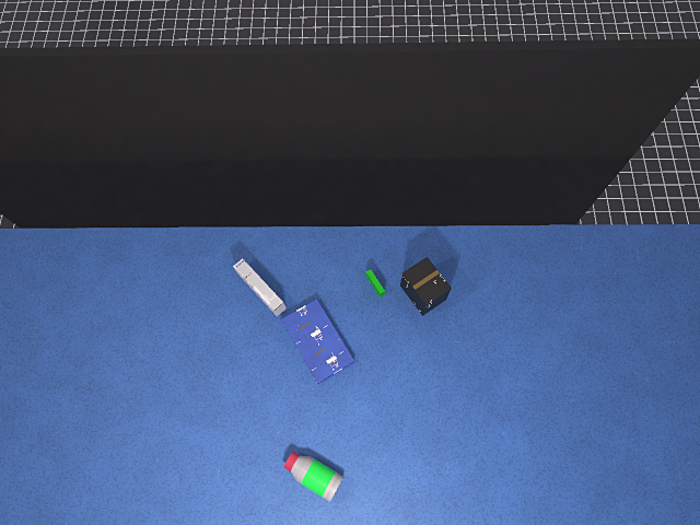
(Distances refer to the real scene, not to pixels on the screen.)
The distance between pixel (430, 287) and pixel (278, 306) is 27.2 cm.
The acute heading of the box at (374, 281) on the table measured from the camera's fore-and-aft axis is 27°.
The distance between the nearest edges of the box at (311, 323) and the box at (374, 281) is 10.2 cm.
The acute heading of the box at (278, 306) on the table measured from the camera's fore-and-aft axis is 40°.
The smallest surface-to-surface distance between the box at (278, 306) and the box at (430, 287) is 21.6 cm.
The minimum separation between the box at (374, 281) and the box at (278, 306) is 16.1 cm.
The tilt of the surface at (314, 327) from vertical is 90°.
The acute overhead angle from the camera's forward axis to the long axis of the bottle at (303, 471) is 57°.
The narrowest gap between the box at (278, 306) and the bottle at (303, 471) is 24.1 cm.
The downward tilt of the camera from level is 69°.
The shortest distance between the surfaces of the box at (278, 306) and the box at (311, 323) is 1.3 cm.
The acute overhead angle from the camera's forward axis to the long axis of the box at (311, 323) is 28°.
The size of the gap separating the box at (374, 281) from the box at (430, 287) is 3.4 cm.
